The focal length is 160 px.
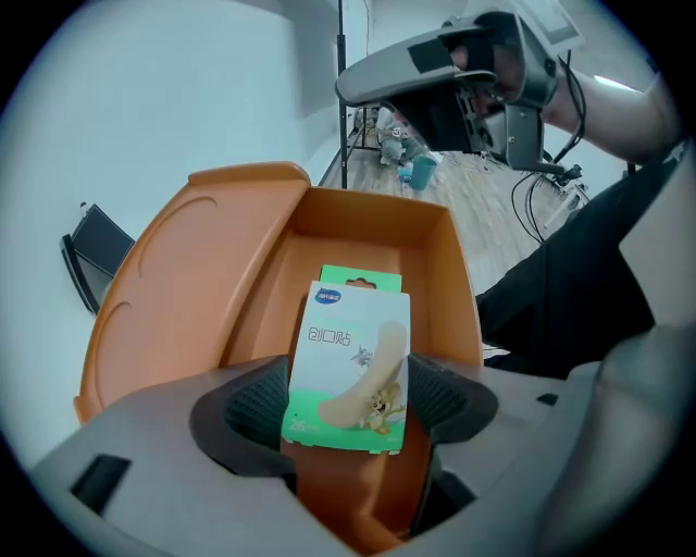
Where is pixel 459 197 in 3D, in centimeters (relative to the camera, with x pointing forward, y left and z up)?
(168.5, -134.7, 97.9)

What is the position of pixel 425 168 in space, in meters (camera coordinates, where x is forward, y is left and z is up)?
(1.455, -0.799, 1.149)

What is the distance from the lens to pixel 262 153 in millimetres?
717

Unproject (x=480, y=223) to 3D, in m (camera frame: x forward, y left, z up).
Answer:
(1.480, -1.429, 0.587)

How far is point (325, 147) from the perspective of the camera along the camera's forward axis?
4.800 ft

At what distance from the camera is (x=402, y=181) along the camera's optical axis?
1792 millimetres

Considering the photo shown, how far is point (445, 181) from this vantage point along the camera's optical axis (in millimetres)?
1842

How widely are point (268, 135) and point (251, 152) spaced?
0.187 meters

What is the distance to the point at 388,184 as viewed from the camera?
1.762 m

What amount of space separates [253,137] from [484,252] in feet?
6.409

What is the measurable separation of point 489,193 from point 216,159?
297.7 centimetres

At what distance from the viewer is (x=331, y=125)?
143.1 centimetres

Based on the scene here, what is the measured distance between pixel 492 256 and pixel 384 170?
1642 millimetres

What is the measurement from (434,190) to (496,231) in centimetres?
85.8

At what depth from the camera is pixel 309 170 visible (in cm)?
127.9

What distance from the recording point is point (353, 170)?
1.910 m

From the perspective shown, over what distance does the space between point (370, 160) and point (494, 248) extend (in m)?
1.943

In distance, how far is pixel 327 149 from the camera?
153.0 cm
